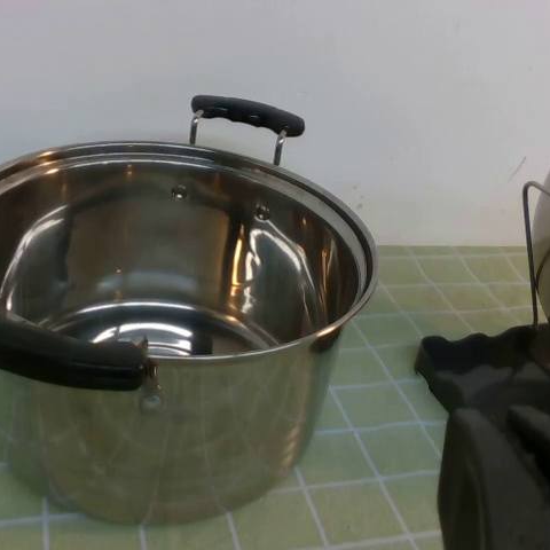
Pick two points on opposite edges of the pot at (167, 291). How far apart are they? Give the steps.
Actual span ≈ 25.3 cm
Edges: (87, 143), (256, 496)
Span in the image = √((256 - 87)² + (496 - 143)²) = 391 px
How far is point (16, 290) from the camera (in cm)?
44.8
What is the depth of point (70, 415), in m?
0.318
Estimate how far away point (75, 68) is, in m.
0.534
